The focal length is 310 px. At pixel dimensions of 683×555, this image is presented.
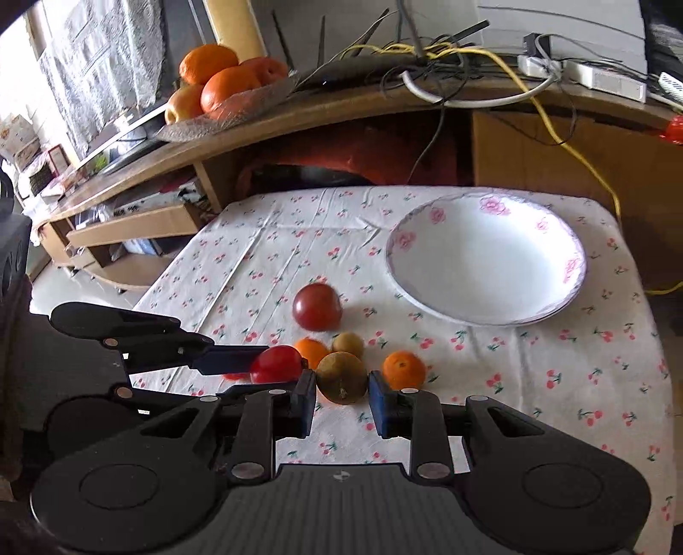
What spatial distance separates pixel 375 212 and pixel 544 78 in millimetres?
336

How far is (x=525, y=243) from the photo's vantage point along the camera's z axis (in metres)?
0.274

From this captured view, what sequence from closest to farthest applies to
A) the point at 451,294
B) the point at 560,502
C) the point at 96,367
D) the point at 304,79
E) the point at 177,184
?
1. the point at 560,502
2. the point at 96,367
3. the point at 451,294
4. the point at 304,79
5. the point at 177,184

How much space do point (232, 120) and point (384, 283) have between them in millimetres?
299

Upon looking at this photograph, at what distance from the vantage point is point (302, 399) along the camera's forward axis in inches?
4.00

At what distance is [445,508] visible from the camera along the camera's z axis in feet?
0.147

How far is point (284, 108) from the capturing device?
1.208 ft

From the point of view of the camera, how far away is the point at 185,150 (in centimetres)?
38.5

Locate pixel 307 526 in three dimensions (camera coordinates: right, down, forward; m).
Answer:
(-0.006, 0.037, 0.042)

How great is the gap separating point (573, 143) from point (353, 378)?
0.362m

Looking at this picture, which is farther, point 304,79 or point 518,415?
point 304,79

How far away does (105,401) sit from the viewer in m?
0.095

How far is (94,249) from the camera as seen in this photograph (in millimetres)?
807

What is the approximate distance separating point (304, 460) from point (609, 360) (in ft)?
0.788

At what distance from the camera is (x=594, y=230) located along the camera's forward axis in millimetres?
260

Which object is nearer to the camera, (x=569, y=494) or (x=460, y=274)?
(x=569, y=494)

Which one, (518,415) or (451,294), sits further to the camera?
(451,294)

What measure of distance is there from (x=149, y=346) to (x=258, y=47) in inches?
22.48

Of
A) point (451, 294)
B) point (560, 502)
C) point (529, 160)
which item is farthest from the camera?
point (529, 160)

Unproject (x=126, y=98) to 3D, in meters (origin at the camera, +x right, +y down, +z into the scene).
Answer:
(-0.553, -0.518, 0.540)

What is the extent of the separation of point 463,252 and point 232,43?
0.559 m

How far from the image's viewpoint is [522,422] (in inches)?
2.77

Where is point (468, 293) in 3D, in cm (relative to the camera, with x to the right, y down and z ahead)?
(10.7, -0.7, 25.6)
